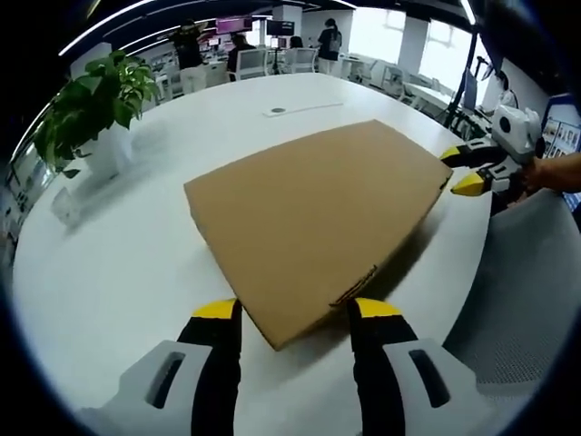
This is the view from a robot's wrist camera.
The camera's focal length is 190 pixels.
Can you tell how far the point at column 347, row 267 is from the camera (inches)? 4.5 inches
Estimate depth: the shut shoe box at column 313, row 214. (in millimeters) 138 millimeters
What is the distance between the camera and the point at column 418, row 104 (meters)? 1.687 meters
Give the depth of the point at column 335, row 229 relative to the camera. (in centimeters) 13.1 centimeters
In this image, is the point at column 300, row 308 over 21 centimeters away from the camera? nope
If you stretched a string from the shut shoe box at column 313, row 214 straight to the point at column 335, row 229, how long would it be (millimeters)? 19 millimeters
